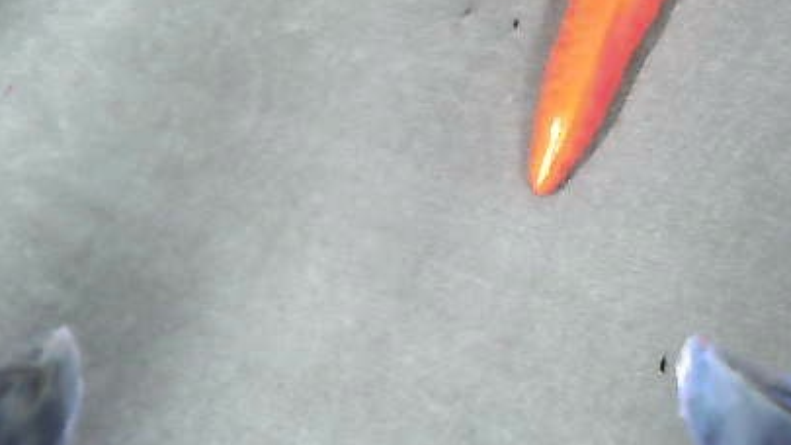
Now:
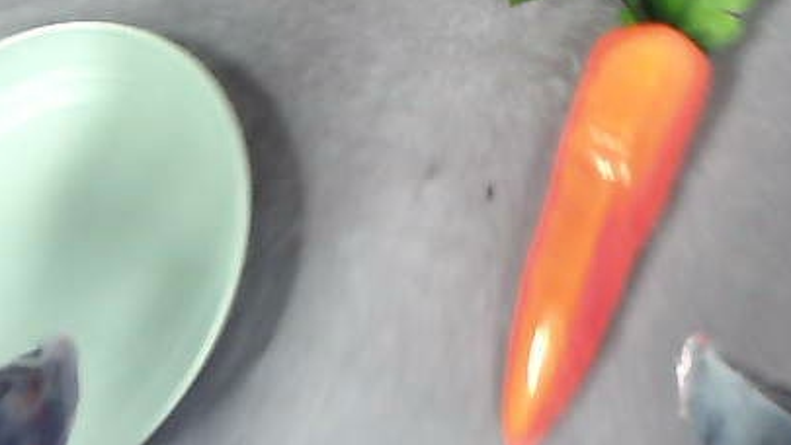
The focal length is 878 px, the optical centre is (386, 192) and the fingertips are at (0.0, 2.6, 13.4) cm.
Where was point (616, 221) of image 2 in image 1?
[620, 21]
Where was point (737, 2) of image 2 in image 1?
out of view
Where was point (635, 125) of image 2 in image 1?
out of view
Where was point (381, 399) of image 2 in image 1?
[430, 173]
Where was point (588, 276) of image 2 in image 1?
[599, 62]
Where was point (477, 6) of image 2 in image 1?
out of view
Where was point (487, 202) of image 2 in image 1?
[513, 30]
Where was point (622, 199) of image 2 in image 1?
[624, 6]
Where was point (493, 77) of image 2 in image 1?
out of view
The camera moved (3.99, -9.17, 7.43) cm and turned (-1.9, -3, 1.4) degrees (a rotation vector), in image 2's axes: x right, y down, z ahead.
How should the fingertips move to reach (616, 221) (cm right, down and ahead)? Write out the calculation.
Same point in image 1: (620, 21)
Lens distortion: small
Corrected for the turn = (620, 21) rotated by (1.9, 3, -1.4) degrees = (667, -19)
Parallax in y = -19 - 221 = -240 px
Pixels from centre = -19 - 192 = -211 px
Depth = (focal length * move down - pixels from centre * move ahead) / parallax = (878 * (-9.17) - (-211) * 7.43) / (-240) = (-8051.26 - (-1567.73)) / (-240) = -6483.53 / (-240) = 27.0 cm
Right of the camera = (x - centre x) * depth / focal length = (616 - 386) * 27.0 / 878 = 7.1 cm
Down from the camera = (y - centre y) * depth / focal length = (221 - 192) * 27.0 / 878 = 0.9 cm
Offset = (right, down, depth) - fingertips = (7.1, 0.9, 27.0) - (0.0, 2.6, 13.4) = (7.1, -1.7, 13.6) cm
Would the fingertips close on that exact spot? no
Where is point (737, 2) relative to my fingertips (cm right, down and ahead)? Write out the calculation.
Same point in image 1: out of view, so can't triangulate
Estimated depth ≈ 28.9 cm
Right of the camera = (x - centre x) * depth / focal length = (737 - 386) * 28.9 / 878 = 11.6 cm
Down from the camera = (y - centre y) * depth / focal length = (2 - 192) * 28.9 / 878 = -6.3 cm
Offset = (right, down, depth) - fingertips = (11.6, -6.3, 28.9) - (0.0, 2.6, 13.4) = (11.6, -8.9, 15.5) cm
Would the fingertips close on that exact spot? no
